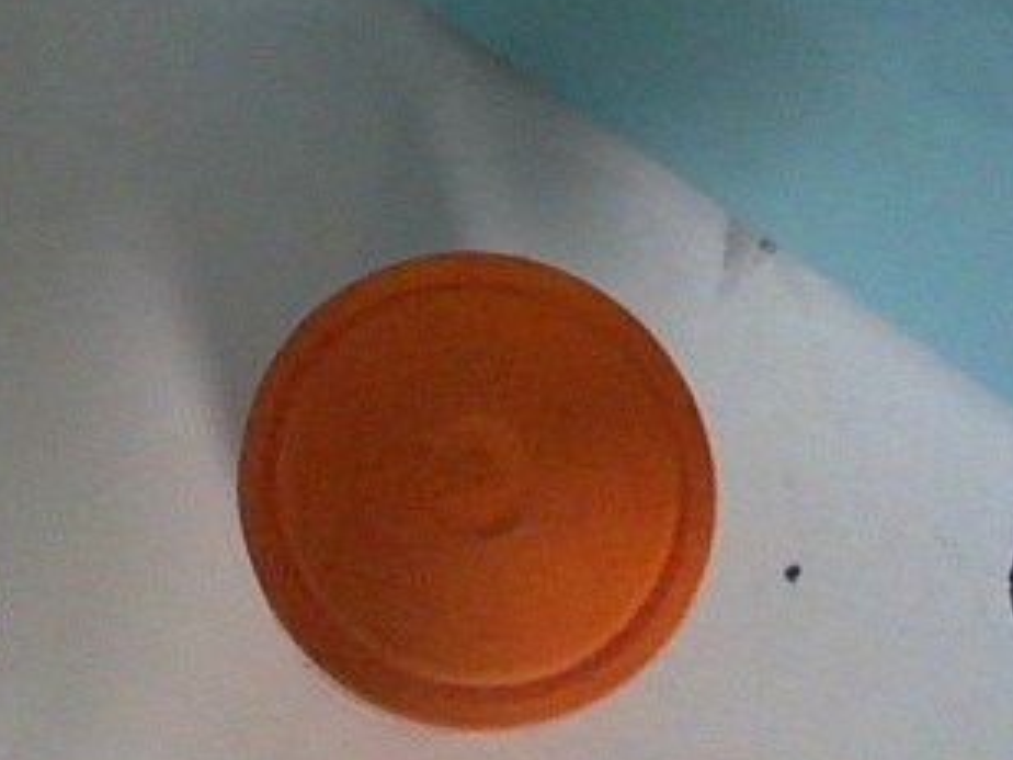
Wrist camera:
The span of the small orange cylinder from edge to edge is 4.5 cm.
